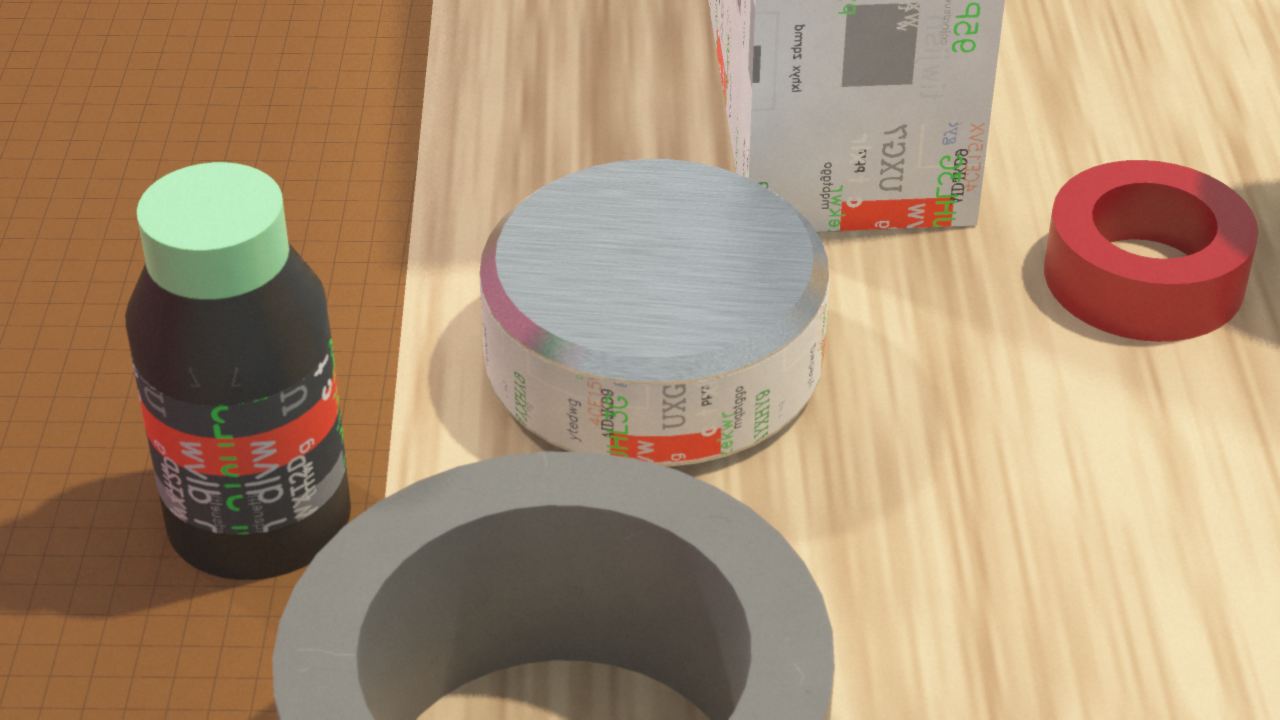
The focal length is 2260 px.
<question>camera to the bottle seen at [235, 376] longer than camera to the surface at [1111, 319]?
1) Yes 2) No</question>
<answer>2)</answer>
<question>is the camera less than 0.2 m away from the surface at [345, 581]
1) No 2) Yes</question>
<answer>1)</answer>
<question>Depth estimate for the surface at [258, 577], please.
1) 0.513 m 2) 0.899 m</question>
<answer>1)</answer>
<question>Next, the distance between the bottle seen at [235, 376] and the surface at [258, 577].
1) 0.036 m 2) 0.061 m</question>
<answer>2)</answer>
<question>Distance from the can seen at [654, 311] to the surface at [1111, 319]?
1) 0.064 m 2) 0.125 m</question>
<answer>2)</answer>
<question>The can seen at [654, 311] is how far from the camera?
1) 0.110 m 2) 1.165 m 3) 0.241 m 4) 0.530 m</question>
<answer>4)</answer>
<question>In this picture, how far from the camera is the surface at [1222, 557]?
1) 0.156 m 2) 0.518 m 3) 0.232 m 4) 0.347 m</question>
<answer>2)</answer>
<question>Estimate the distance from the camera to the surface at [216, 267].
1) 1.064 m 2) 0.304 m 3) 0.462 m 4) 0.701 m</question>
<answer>3)</answer>
